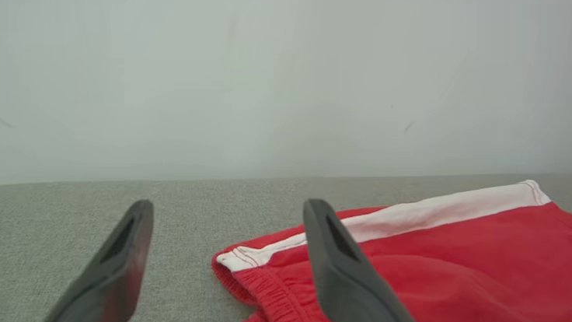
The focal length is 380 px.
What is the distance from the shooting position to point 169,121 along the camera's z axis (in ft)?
1.511

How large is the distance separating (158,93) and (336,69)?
22.1 cm

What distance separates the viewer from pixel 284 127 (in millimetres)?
500

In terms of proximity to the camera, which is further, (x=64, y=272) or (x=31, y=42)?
(x=31, y=42)

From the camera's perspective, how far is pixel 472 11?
0.495 metres

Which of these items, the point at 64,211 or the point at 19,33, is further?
the point at 19,33

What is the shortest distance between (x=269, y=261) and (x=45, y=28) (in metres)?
0.368

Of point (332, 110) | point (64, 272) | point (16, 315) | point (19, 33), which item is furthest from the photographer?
point (332, 110)

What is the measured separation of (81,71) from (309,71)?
0.895 ft

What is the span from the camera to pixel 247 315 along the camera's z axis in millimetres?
216

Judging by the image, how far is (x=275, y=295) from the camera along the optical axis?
194 mm

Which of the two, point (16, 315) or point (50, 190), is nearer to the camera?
point (16, 315)

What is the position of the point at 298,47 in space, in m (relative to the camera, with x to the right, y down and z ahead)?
(0.012, -0.135, 0.462)

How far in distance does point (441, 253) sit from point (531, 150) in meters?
0.425

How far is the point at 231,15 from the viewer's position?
0.430m

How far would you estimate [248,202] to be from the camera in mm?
335

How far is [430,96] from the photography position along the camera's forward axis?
52.9cm

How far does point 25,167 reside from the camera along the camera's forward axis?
43.8 cm

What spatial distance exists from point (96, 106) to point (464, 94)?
47.2 cm

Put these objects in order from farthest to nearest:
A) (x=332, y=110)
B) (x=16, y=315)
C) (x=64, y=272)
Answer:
1. (x=332, y=110)
2. (x=64, y=272)
3. (x=16, y=315)

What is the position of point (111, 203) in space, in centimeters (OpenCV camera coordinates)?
(-15.0, 3.6, 30.7)

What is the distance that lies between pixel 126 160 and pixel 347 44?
0.310 meters

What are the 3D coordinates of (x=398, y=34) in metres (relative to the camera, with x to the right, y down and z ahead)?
(0.132, -0.151, 0.485)
